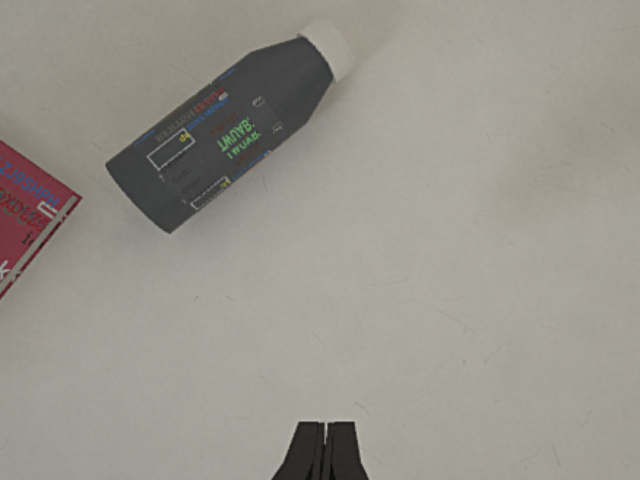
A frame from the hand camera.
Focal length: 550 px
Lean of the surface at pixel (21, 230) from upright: 90 deg
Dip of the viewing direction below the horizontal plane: 79 deg
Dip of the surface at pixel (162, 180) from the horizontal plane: 26 deg
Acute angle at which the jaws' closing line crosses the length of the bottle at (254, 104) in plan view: 42 deg
